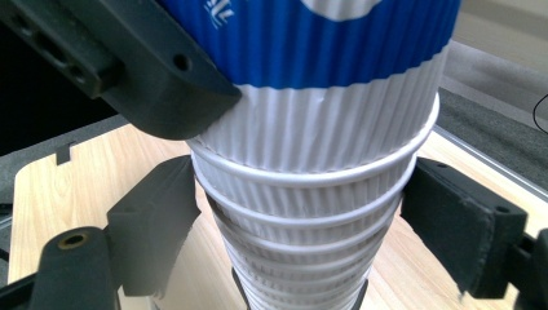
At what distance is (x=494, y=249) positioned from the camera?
2.54 inches

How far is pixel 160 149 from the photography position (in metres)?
0.464

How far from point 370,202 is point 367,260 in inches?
1.32

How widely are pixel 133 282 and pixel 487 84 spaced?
1912mm

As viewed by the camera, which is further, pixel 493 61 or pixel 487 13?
pixel 493 61

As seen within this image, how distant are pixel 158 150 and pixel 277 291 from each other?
1.367ft

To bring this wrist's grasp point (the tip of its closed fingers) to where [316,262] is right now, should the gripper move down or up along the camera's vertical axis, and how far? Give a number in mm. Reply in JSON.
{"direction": "down", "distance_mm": 24}

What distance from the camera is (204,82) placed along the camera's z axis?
0.156 feet

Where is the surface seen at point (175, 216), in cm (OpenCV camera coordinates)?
(-2.7, 1.7, 7.6)

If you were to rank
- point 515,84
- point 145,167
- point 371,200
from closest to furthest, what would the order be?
point 371,200
point 145,167
point 515,84

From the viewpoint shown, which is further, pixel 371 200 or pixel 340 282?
pixel 340 282

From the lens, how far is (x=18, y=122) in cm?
110.9

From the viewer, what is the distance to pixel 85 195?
41.1 centimetres

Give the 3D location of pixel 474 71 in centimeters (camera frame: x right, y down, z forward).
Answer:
(115.2, -47.2, 159.0)

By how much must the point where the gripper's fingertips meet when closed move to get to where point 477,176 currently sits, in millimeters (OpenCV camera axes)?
(269, 24, 266)

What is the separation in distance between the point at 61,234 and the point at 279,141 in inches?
2.11

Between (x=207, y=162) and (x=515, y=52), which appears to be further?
(x=515, y=52)

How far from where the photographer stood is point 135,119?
57 millimetres

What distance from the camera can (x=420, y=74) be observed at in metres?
0.060

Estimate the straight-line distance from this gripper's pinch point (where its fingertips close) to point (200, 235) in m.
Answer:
0.277

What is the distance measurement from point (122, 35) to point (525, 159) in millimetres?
1556

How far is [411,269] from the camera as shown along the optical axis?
0.305 meters

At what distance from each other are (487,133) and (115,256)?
160.1 cm

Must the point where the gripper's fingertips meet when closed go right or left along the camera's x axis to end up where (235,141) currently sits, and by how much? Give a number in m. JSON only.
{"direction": "left", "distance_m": 0.018}

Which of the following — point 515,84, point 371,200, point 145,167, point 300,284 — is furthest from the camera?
point 515,84

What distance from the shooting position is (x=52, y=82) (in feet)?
3.225

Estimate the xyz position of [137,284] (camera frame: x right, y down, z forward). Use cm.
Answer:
(-3.3, 3.1, 6.7)
